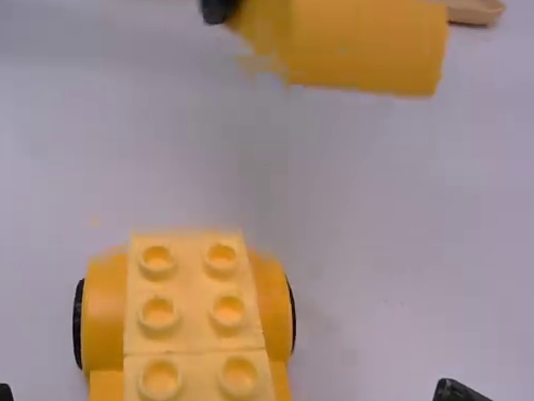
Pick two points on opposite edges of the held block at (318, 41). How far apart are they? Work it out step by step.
Real span ~ 3.7 cm
Edges: (247, 41), (444, 41)
Span in pixels = 444 - 247 = 197 px
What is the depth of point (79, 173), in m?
0.192
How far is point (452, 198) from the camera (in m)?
0.208
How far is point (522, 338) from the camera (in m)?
0.155
